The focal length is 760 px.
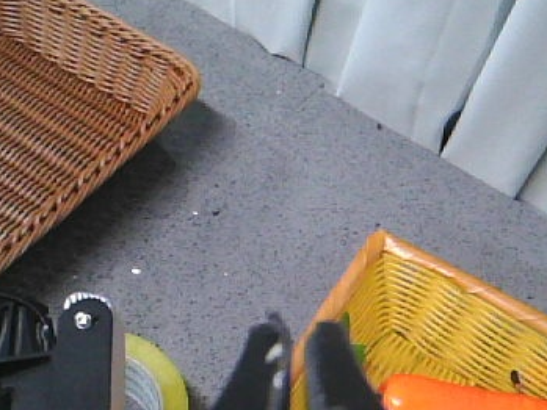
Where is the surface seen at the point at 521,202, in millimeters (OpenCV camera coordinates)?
(219, -2, 676)

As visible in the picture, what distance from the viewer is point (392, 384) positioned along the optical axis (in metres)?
0.500

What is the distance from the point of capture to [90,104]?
2.140 ft

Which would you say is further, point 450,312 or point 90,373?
point 450,312

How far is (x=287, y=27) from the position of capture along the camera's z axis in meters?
0.719

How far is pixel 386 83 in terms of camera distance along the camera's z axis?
0.665m

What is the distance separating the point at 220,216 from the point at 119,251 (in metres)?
0.085

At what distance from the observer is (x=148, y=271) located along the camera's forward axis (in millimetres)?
577

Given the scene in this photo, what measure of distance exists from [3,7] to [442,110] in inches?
15.54

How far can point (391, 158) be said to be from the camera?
68.7 centimetres

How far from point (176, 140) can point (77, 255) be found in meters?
0.141

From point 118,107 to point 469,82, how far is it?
0.295 metres

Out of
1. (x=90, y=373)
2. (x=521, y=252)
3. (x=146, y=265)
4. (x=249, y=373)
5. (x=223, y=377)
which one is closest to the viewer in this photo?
(x=249, y=373)

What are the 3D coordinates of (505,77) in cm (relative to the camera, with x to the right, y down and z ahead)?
(18.2, -10.0, 59.3)

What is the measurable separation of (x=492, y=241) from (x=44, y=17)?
429 millimetres

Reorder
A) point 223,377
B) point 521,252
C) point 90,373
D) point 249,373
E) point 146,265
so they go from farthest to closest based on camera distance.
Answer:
1. point 521,252
2. point 146,265
3. point 223,377
4. point 90,373
5. point 249,373

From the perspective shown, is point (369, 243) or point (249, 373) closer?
point (249, 373)

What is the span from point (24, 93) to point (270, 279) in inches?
10.39

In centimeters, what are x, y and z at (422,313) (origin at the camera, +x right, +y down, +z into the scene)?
(10.6, 7.8, 54.9)

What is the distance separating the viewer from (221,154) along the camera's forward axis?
0.659 m

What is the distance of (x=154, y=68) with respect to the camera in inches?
24.90

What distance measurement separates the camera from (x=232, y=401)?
3.52 inches

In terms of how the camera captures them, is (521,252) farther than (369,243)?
Yes
